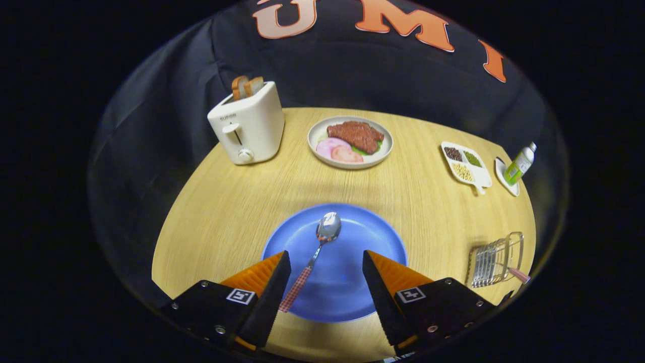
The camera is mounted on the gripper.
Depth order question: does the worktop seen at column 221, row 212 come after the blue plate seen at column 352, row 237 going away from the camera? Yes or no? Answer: yes
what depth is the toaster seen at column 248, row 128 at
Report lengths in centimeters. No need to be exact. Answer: 27
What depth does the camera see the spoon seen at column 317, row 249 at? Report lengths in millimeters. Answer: 230
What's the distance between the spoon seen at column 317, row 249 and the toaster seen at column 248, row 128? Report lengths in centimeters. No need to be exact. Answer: 27
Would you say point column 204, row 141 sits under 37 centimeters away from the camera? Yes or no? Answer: no
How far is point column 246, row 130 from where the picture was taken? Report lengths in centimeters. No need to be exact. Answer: 27
